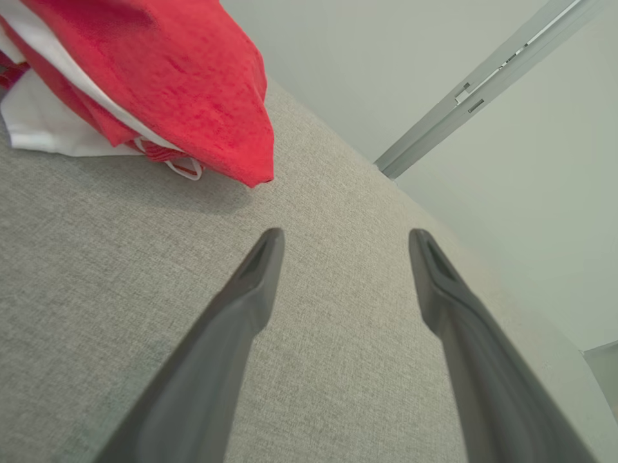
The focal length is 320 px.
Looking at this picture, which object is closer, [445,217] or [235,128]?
[235,128]

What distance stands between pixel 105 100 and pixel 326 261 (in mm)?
168

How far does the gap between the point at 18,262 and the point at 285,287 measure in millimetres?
132

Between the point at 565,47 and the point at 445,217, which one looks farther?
the point at 445,217

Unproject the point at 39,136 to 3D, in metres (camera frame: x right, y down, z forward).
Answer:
(-0.135, -0.048, 0.162)

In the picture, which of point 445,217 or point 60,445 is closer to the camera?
point 60,445

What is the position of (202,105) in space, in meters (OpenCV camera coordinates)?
(-0.052, -0.062, 0.156)

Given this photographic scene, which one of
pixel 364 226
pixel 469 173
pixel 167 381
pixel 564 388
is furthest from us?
pixel 469 173

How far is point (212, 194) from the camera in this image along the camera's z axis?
21.7 centimetres

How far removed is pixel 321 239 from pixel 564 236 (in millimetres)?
820

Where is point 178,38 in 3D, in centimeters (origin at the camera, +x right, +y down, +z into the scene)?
(-5.6, -8.3, 13.6)

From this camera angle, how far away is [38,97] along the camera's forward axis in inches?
6.59

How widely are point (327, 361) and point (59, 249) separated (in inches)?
6.08

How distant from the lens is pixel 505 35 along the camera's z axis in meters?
0.516

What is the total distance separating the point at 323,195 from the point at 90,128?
17.7 cm

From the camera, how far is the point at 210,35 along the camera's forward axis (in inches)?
5.73

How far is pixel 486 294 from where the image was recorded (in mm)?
402

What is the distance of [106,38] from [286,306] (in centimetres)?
16.2

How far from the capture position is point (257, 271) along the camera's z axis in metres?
0.086

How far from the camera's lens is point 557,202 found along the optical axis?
0.697 meters

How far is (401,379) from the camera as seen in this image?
227 millimetres

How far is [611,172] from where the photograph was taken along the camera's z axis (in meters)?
0.622

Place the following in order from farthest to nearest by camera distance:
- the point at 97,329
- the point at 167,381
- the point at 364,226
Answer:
the point at 364,226 > the point at 97,329 > the point at 167,381
